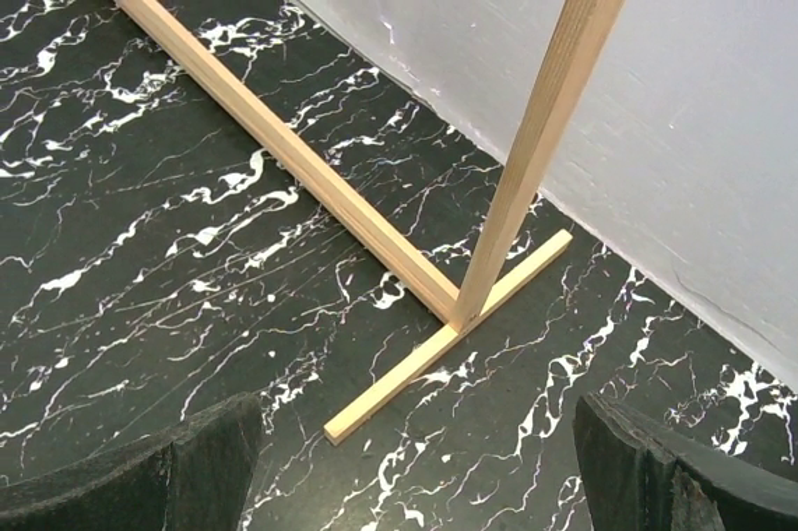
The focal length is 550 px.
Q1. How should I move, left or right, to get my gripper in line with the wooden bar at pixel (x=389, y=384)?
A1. Left.

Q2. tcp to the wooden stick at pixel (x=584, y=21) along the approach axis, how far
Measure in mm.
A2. About 129 mm.

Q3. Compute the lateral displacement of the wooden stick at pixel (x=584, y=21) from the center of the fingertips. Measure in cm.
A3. Right by 5.9 cm.

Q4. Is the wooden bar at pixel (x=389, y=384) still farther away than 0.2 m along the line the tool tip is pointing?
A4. Nope.

